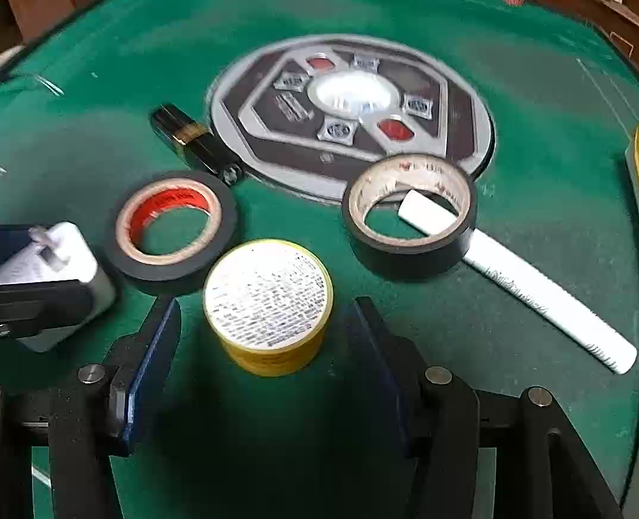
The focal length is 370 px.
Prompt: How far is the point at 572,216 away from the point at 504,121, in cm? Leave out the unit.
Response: 8.5

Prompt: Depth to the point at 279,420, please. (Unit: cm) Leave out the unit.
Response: 12.1

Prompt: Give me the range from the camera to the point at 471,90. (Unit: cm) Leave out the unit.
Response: 23.5

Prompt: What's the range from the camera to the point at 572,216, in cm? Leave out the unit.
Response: 17.6

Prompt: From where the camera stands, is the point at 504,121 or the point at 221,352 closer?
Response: point at 221,352

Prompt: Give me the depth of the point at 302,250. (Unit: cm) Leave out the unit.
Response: 11.5

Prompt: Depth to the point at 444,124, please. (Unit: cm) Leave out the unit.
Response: 20.9

